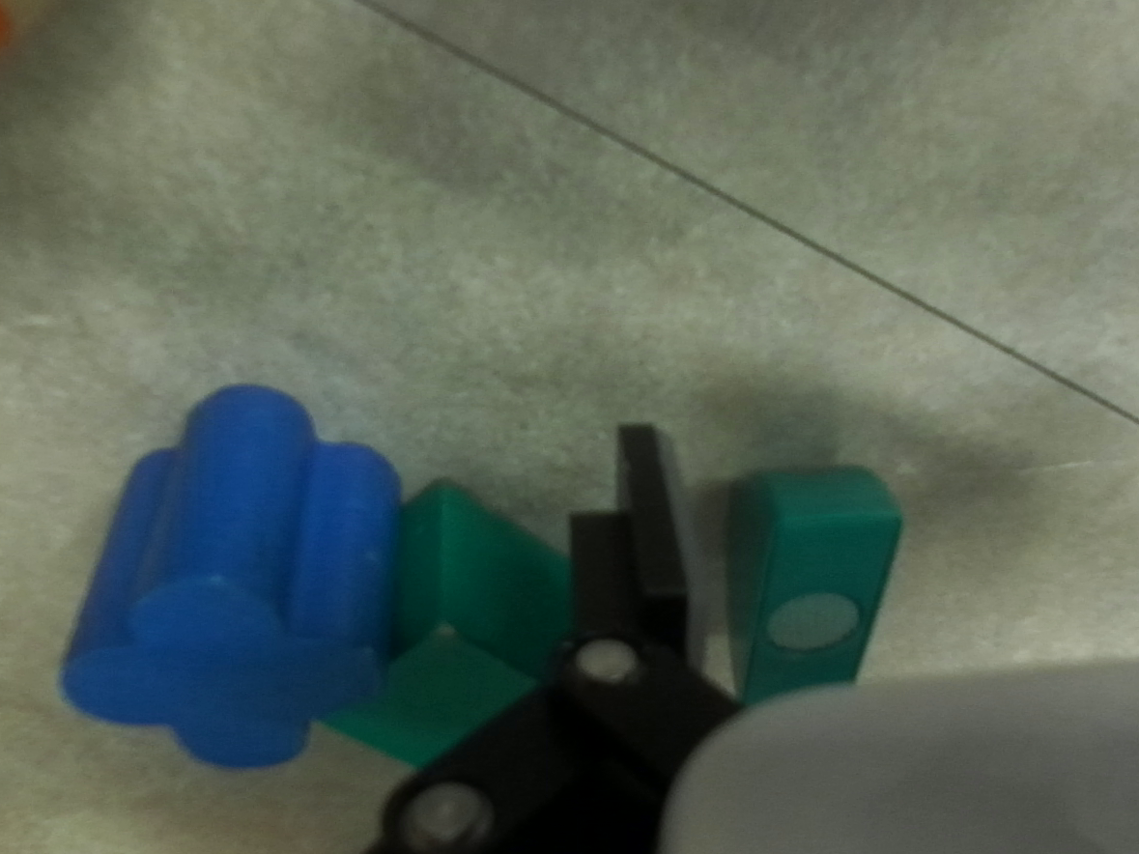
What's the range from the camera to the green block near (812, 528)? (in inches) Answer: Looks like 6.3 inches.
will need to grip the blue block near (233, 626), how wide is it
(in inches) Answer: Just about 1.8 inches.
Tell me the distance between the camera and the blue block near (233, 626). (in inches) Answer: 5.6 inches or so.
